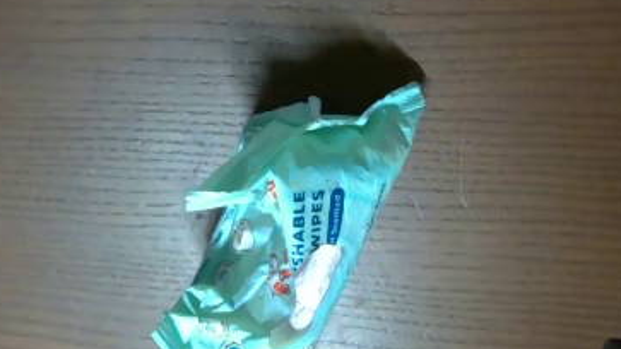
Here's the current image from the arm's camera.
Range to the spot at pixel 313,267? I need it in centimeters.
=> 16.3 cm
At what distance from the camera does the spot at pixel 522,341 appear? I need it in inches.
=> 9.0 in
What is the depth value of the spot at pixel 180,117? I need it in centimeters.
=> 19.6 cm
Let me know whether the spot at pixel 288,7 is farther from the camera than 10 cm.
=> yes
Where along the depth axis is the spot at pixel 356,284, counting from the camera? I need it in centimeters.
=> 22.1 cm
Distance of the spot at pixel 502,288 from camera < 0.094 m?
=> no
